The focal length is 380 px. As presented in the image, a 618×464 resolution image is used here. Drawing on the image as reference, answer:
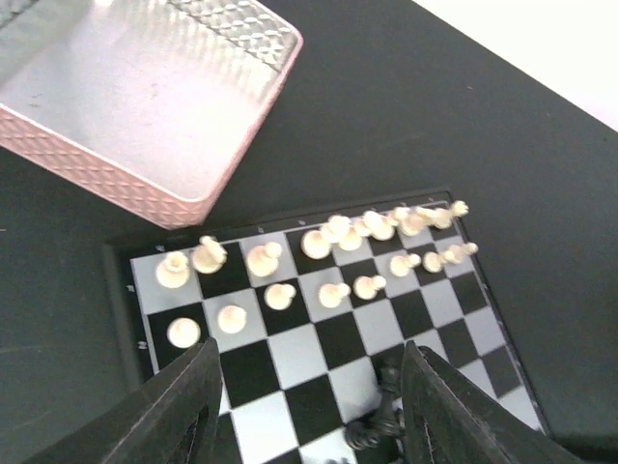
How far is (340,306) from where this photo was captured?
0.255 meters

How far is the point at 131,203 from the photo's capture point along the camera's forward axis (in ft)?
0.746

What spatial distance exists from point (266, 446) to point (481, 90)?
0.441 meters

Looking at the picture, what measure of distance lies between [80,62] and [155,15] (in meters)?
0.075

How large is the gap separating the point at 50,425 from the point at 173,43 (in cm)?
26.7

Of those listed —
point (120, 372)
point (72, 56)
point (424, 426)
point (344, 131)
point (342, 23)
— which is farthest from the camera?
point (342, 23)

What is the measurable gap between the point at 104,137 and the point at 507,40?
1.679 ft

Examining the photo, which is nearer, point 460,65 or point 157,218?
point 157,218

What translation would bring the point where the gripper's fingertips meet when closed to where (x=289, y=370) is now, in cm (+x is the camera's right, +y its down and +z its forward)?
(-1.4, 4.8, 13.1)

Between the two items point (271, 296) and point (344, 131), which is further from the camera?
point (344, 131)

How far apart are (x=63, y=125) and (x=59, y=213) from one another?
2.42 inches

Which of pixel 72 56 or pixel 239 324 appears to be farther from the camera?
pixel 72 56

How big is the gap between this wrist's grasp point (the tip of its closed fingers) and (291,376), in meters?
0.141

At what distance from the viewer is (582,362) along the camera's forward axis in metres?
0.353

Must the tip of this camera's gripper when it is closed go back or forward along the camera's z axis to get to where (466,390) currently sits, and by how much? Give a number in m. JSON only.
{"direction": "back", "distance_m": 0.029}

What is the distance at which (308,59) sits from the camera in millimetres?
352

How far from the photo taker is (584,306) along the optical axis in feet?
1.257

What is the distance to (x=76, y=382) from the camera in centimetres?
19.7

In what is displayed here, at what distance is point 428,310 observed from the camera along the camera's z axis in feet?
0.928

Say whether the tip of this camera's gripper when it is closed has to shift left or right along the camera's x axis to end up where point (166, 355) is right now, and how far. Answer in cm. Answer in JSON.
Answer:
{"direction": "left", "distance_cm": 7.9}

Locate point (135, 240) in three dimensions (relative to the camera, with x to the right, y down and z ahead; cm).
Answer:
(-10.4, 0.3, 22.4)

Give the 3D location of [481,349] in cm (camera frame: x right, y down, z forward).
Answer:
(13.2, 8.8, 29.0)

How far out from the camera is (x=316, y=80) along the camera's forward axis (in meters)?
0.345

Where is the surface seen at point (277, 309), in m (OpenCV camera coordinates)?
(-0.021, 0.047, 0.236)

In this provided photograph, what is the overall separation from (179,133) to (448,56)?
1.129ft

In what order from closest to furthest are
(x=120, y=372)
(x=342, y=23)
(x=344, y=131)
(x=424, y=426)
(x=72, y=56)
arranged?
(x=424, y=426) < (x=120, y=372) < (x=72, y=56) < (x=344, y=131) < (x=342, y=23)

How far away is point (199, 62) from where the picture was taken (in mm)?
296
